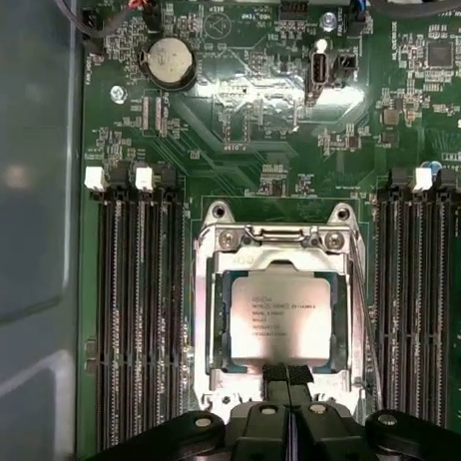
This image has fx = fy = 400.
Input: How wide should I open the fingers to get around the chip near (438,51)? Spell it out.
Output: one centimetre
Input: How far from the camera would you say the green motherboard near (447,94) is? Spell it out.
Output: eighteen centimetres
